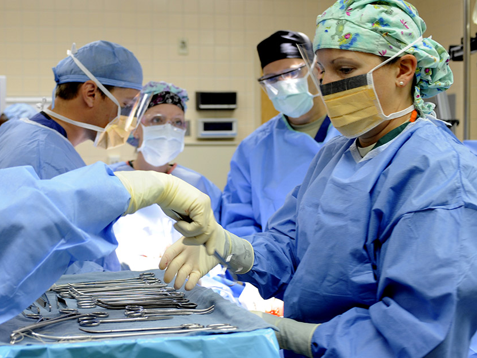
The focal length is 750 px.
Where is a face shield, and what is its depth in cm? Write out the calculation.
Position in the image: (354, 98)
Opposite edges: (299, 50), (399, 117)
Size in pixels = √((399 - 299)² + (117 - 50)²) = 120 px
Real size ≈ 22.9 cm
Depth = focal length × real size / size in pixels = 750 × 22.9 / 120 = 143.1 cm
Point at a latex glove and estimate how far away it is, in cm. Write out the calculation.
Position in the image: (168, 198)
Opposite edges: (114, 173), (213, 220)
Size in pixels = √((213 - 114)² + (220 - 173)²) = 110 px
Real size ≈ 19.2 cm
Depth = focal length × real size / size in pixels = 750 × 19.2 / 110 = 130.9 cm
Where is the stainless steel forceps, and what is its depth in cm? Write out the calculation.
Position in the image: (115, 320)
Opposite edges: (77, 321), (171, 317)
Size in pixels = √((171 - 77)² + (321 - 317)²) = 94 px
Real size ≈ 14.8 cm
Depth = focal length × real size / size in pixels = 750 × 14.8 / 94 = 118.1 cm
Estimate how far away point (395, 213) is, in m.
1.299
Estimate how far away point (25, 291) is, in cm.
113.2
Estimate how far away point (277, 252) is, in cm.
155.8
